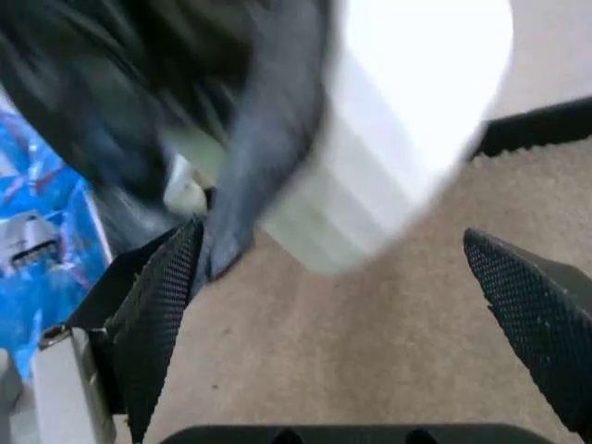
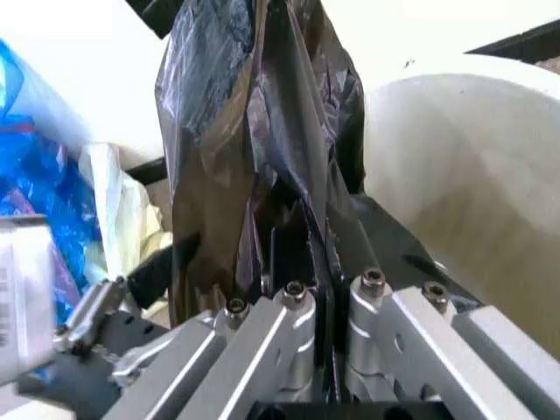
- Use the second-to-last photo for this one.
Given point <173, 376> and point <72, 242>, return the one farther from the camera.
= point <72, 242>
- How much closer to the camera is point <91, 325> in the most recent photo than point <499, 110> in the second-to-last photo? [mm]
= 356
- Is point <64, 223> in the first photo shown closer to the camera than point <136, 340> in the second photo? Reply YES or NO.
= NO
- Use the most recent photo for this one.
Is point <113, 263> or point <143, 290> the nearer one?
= point <143, 290>
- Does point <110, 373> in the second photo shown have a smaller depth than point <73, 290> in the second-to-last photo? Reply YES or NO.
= YES
